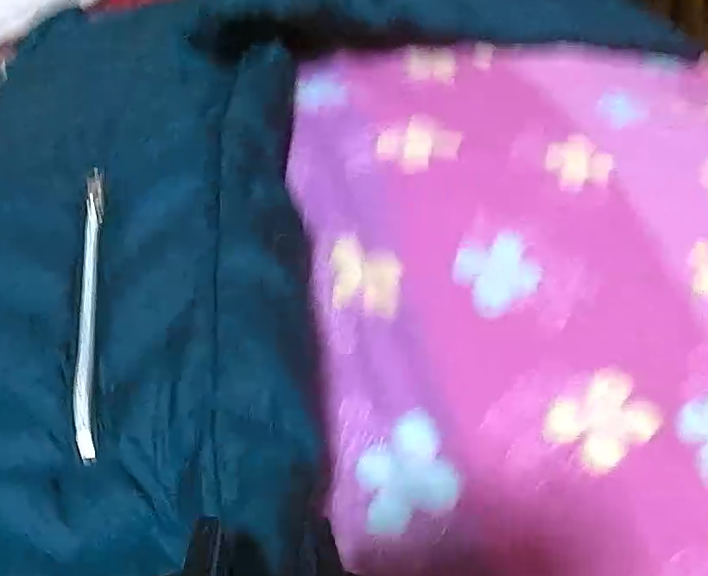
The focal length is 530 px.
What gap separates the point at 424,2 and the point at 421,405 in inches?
14.02

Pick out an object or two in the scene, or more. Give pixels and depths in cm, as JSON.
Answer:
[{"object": "short pocket zip", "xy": [87, 324], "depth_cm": 23.0}]

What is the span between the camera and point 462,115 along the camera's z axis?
348mm

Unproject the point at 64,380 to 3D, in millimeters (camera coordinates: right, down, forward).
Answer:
(-130, 38, 212)

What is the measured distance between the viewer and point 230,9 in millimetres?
367

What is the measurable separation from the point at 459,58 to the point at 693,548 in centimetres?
37.3

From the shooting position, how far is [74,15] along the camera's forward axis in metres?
0.539

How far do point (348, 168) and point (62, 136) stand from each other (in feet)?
0.713

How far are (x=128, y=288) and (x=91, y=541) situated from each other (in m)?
0.123

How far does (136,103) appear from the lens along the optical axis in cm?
35.9

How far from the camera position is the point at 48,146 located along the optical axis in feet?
1.129

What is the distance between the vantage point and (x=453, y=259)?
0.264m

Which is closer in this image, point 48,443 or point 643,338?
point 48,443

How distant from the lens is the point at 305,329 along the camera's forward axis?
229mm

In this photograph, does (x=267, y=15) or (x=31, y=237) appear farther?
(x=267, y=15)

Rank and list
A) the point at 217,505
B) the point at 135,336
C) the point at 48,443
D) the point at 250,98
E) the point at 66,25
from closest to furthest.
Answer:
the point at 217,505, the point at 48,443, the point at 135,336, the point at 250,98, the point at 66,25

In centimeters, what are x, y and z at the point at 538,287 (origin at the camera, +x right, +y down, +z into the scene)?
(9.0, -0.3, 25.1)

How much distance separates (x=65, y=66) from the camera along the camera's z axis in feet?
1.490
